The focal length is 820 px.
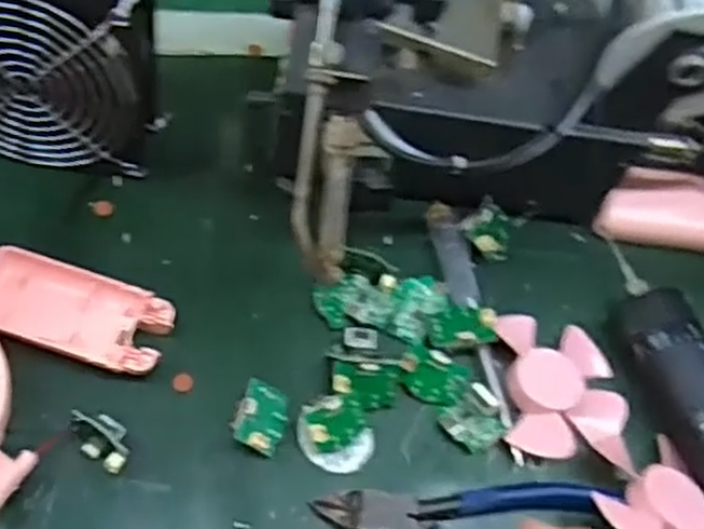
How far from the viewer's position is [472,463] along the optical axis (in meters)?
0.397

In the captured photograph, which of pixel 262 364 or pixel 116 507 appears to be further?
pixel 262 364

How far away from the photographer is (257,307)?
1.384ft

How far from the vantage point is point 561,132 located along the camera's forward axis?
41.3cm

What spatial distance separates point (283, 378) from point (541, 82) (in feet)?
0.630

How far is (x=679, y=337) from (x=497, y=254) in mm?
93

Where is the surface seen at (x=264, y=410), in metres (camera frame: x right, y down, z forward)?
(-0.041, 0.067, 0.376)

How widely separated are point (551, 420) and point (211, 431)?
158 mm

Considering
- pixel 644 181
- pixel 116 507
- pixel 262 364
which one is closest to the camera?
pixel 116 507

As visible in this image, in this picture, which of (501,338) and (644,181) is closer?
(501,338)

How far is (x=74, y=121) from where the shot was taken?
408 mm

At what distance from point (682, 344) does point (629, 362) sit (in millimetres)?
27

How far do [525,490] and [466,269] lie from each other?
11.5 centimetres

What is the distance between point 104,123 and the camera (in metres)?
0.416

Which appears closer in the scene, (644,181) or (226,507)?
(226,507)

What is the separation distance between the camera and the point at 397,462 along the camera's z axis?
39.2 centimetres

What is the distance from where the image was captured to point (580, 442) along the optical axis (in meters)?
0.407

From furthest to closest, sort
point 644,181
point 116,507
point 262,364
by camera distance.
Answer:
point 644,181 → point 262,364 → point 116,507

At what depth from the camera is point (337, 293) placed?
425mm

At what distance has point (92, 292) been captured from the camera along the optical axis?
399 millimetres

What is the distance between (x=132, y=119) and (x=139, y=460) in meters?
0.177

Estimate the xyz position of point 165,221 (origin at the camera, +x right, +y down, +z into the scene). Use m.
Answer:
(-0.102, -0.023, 0.437)

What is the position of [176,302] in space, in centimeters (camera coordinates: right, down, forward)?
(-9.1, 2.0, 41.3)
